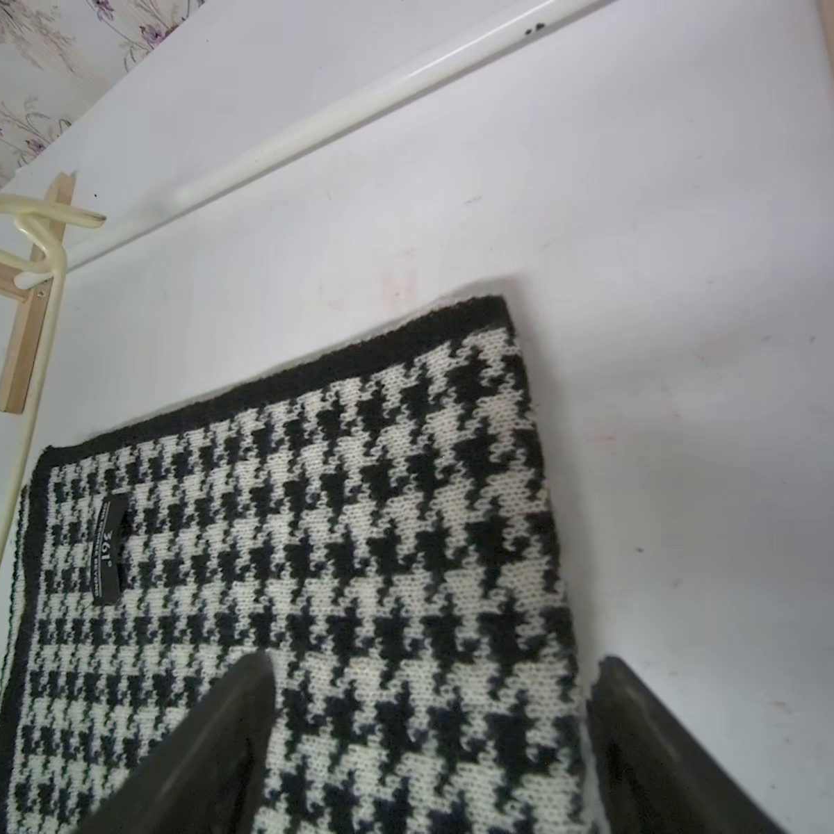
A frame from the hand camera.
Q1. Looking at the image, how far left or right of the fingertips is the scarf at pixel (x=327, y=542)? A rough figure will do.
A1. 39 mm left.

Q2. How far forward of the tool tip is the scarf at pixel (x=327, y=542), along the tool axis? A rough figure will do.
A2. About 85 mm.

